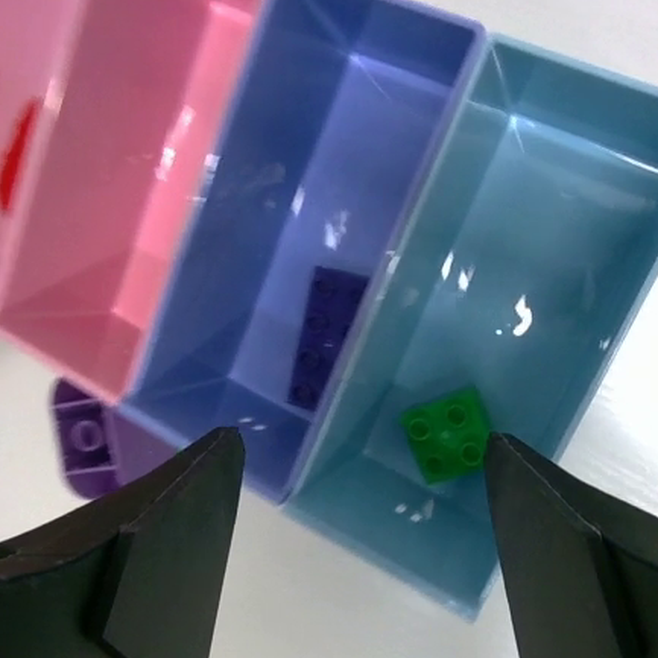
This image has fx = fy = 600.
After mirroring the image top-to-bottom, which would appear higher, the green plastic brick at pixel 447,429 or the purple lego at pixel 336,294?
the green plastic brick
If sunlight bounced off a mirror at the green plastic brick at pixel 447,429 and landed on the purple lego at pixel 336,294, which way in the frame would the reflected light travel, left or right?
left
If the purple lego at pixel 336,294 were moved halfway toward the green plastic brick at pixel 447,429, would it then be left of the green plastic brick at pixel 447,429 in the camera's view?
yes
